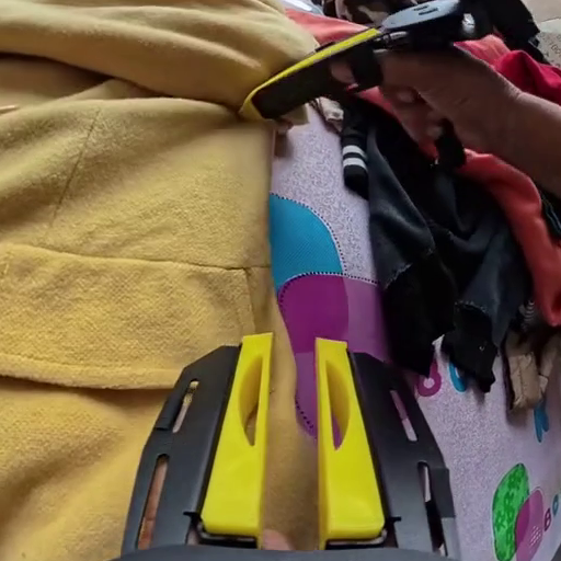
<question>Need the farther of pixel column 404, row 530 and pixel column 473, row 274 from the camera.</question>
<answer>Pixel column 473, row 274, it's more distant.</answer>
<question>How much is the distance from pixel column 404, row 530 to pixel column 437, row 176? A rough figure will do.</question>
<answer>Roughly 21 cm in a straight line.</answer>
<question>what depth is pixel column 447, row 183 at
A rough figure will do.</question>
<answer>Pixel column 447, row 183 sits about 20 cm away.</answer>
